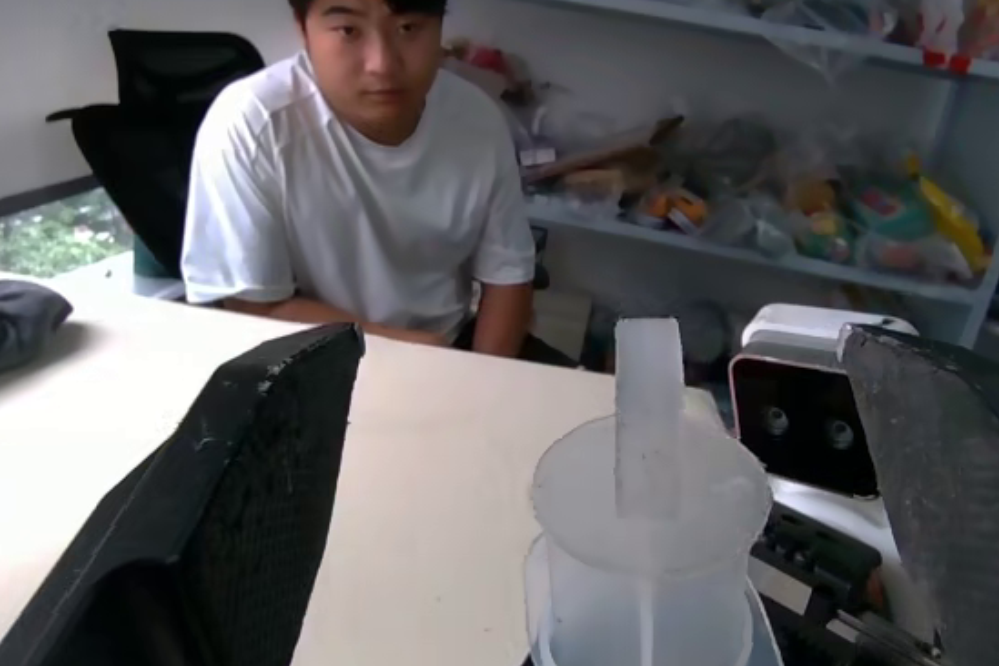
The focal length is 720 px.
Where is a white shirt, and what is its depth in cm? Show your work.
Position in the image: (304, 210)
Edge pixels: (191, 172), (525, 214)
Span in the image = √((525 - 191)² + (214 - 172)²) = 337 px
Actual span ≈ 46.5 cm
Distance from the camera = focal length · actual span / span in the image = 720 · 46.5 / 337 = 99.3 cm
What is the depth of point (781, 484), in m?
0.199
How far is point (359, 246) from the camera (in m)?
0.976
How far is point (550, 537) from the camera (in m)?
0.102
